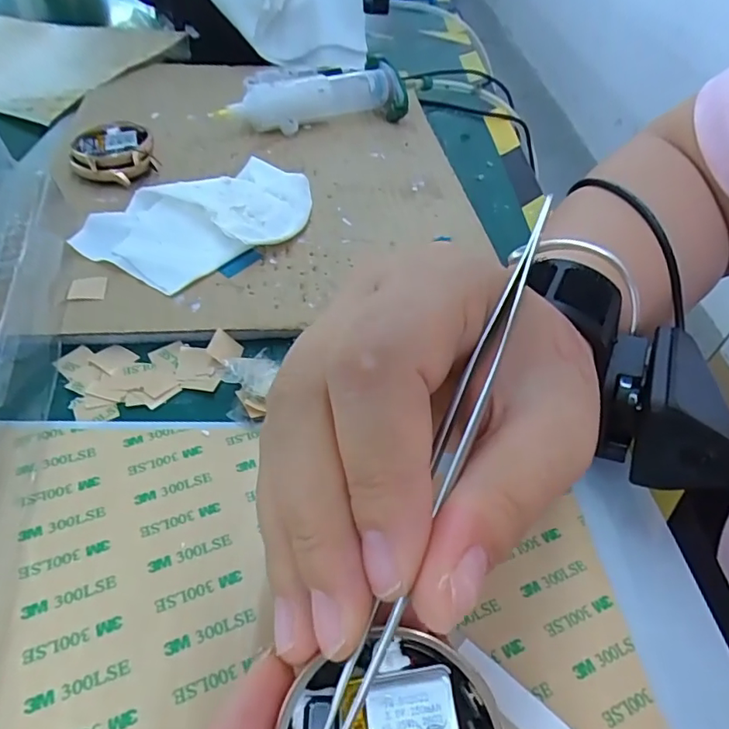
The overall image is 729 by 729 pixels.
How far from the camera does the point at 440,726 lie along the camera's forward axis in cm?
10.6

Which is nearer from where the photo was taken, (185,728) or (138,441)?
(185,728)

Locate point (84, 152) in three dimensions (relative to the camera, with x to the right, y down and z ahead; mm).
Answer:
(-161, -122, 313)

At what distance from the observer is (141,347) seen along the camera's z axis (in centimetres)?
24.1

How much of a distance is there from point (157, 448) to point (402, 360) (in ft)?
0.46

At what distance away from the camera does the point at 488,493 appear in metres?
0.11

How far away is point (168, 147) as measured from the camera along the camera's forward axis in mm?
342

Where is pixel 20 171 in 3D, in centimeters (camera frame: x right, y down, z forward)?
(-17.1, -9.6, 27.0)

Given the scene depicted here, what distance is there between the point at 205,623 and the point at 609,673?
0.400ft

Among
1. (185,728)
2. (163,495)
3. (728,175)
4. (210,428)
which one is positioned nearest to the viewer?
(185,728)

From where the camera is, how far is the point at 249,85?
0.37 m

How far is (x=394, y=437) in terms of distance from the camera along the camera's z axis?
97 mm

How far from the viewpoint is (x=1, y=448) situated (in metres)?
0.20

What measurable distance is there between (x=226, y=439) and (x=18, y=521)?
7.2 cm

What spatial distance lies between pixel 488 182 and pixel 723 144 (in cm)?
15.1

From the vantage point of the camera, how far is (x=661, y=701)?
0.16 metres

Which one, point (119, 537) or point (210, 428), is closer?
point (119, 537)

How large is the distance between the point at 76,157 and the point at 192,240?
10.0 cm

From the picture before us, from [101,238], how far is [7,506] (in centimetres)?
14.0

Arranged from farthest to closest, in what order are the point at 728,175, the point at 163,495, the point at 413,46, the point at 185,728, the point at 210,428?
the point at 413,46, the point at 728,175, the point at 210,428, the point at 163,495, the point at 185,728

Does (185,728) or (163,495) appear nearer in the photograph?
(185,728)

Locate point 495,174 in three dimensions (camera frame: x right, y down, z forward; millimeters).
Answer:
(94, -137, 390)

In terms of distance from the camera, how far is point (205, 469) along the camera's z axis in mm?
200
